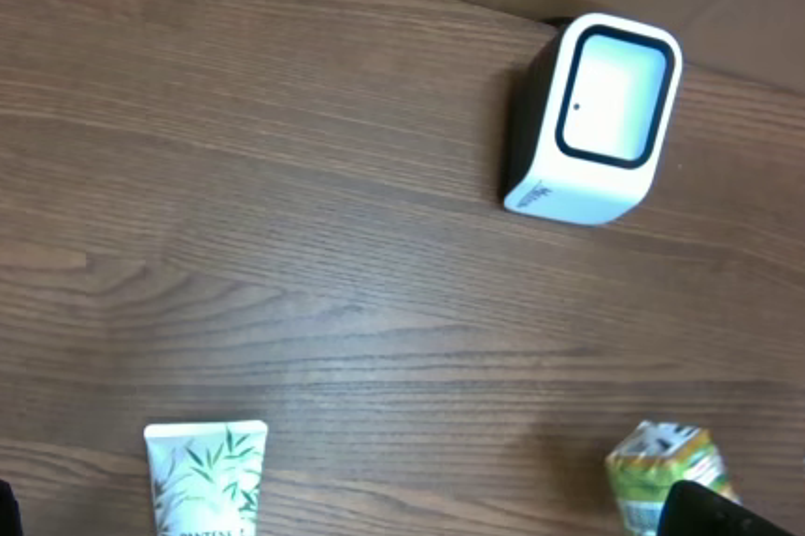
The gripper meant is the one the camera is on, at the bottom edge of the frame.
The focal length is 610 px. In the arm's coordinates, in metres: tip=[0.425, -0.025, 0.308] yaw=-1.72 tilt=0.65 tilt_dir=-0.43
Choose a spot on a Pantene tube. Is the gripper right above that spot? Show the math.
Pantene tube: pixel (206, 454)
Going straight down, the gripper lands at: (227, 425)
Error right in the image ≈ -0.013 m
Error up in the image ≈ -0.017 m
Image right, in the arm's axes = (cos(yaw), sin(yaw)) = (cos(-1.72), sin(-1.72)) = (-0.149, -0.989)
Image up, in the arm's axes = (-sin(yaw), cos(yaw)) = (0.989, -0.149)
Move = error right * image right + error up * image up = -0.013 * (-0.149, -0.989) + (-0.017) * (0.989, -0.149) = (-0.015, 0.015) m
New position = tip + move = (0.425, -0.025) + (-0.015, 0.015) = (0.410, -0.010) m
Distance to move = sqrt((-0.015)^2 + 0.015^2) = 0.021 m
Lined up (within 0.02 m)? 0.021 >= 0.02, so no
